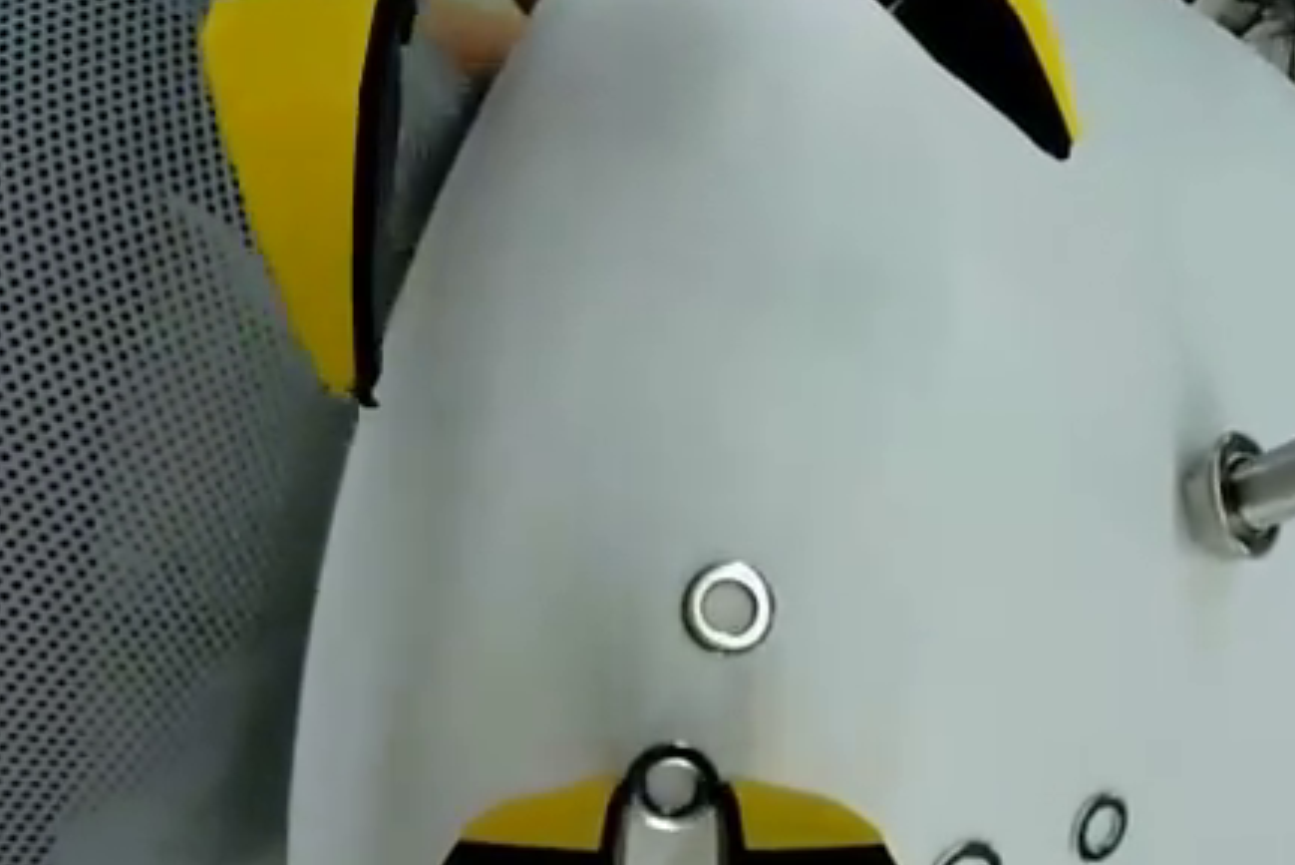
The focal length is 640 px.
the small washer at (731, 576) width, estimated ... 0.7 inches
